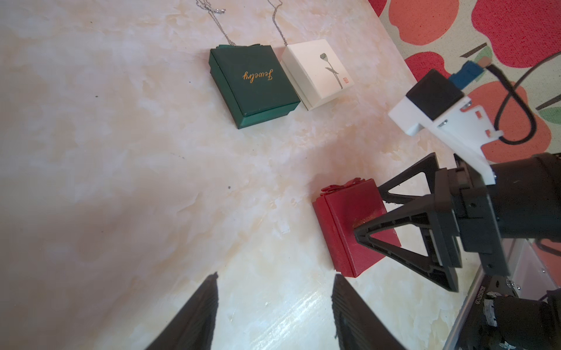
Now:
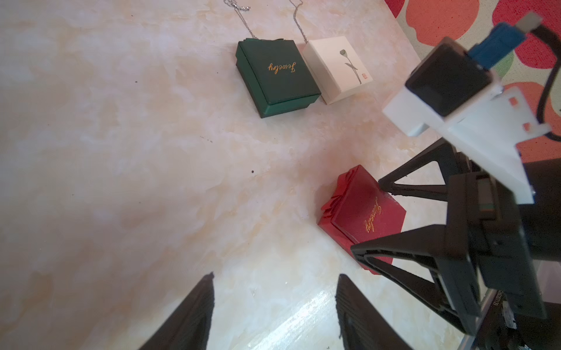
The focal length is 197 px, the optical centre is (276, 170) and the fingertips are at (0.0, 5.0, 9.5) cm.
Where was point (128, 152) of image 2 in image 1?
[88, 176]
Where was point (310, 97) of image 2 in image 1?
[288, 105]
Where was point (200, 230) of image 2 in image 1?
[172, 254]
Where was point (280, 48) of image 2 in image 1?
[256, 54]
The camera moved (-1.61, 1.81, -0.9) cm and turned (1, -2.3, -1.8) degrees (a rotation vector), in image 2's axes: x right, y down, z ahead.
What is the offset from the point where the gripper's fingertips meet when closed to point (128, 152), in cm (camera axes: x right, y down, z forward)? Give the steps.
In image 1: (88, 176)
Lens distortion: small
Corrected for the turn = (88, 176) rotated by (-1, 2.3, 1.8) degrees = (102, 174)
Disparity in x = 102 - 128 = -26 px
Pixels from centre = 102 - 276 = -174 px
Depth = (focal length · move right - pixels from centre · move ahead) / disparity = (197 · (-1.61) - (-174) · (-0.9)) / (-26) = (-317.17 - 156.6) / (-26) = -473.77 / (-26) = 18.2 cm
Right of the camera = (x - centre x) · depth / focal length = (128 - 276) · 18.2 / 197 = -13.7 cm
Down from the camera = (y - centre y) · depth / focal length = (152 - 170) · 18.2 / 197 = -1.7 cm
Offset = (right, down, depth) - fingertips = (-13.7, -1.7, 18.2) - (0.0, 5.0, 9.5) = (-13.7, -6.7, 8.7) cm
Would closing now pinch that exact spot? no
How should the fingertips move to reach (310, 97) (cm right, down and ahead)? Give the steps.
In image 1: (288, 105)
Lens distortion: small
Corrected for the turn = (288, 105) rotated by (-1, 2.3, 1.8) degrees = (298, 109)
Disparity in x = 298 - 310 = -12 px
Pixels from centre = 298 - 276 = 22 px
Depth = (focal length · move right - pixels from centre · move ahead) / disparity = (197 · (-1.61) - 22 · (-0.9)) / (-12) = (-317.17 - (-19.8)) / (-12) = -297.37 / (-12) = 24.8 cm
Right of the camera ≈ 4.2 cm
Down from the camera ≈ -8.7 cm
Offset = (right, down, depth) - fingertips = (4.2, -8.7, 24.8) - (0.0, 5.0, 9.5) = (4.2, -13.7, 15.3) cm
Would closing now pinch that exact spot? no
